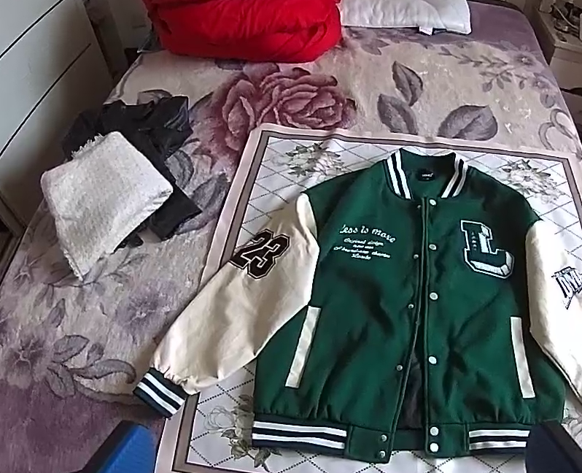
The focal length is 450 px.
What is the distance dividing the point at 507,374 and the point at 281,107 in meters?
0.87

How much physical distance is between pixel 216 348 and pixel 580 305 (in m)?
0.70

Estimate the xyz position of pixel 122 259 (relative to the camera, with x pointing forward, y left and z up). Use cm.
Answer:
(93.6, 36.9, -4.3)

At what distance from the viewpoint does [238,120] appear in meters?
1.18

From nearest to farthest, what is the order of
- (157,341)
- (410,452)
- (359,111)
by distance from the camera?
1. (410,452)
2. (157,341)
3. (359,111)

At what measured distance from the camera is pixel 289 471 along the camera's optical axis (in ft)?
2.06

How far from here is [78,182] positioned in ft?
3.06

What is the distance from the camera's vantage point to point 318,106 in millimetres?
1178

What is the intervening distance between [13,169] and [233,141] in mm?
1043

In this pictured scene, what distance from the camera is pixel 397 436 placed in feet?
2.10

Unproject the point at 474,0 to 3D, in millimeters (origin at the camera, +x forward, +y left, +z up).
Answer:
(1566, -717, 1003)

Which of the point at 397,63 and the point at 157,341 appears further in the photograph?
the point at 397,63

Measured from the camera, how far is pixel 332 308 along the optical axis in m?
0.80

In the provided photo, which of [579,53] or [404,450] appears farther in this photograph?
[579,53]

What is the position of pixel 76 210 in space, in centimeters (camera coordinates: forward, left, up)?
(91.8, 47.8, 6.8)

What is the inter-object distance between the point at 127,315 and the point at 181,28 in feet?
3.00

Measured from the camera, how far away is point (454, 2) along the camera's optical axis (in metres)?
1.38

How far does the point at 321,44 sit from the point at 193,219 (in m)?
0.72

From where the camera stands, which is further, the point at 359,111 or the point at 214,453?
the point at 359,111

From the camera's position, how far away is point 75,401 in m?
0.74

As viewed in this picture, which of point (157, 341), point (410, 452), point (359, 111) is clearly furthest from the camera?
point (359, 111)

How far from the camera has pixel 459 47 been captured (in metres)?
1.32

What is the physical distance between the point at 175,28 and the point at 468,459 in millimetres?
1384
